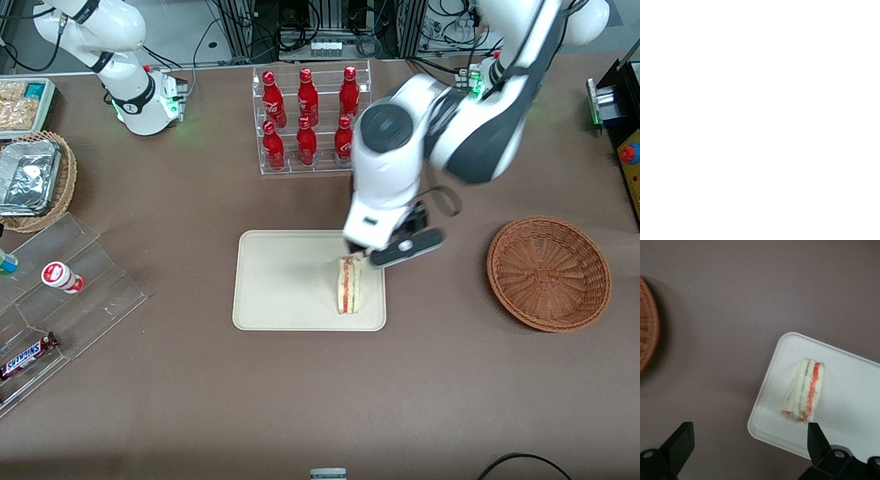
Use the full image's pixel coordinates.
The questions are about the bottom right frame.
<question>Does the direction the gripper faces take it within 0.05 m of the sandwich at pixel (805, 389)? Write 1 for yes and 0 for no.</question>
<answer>0</answer>
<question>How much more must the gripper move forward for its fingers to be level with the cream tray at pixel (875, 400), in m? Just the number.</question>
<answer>0.266</answer>
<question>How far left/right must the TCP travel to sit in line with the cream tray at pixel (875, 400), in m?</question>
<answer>right 0.262</answer>
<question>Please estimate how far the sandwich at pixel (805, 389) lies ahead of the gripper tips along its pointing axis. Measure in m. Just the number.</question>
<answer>0.221</answer>
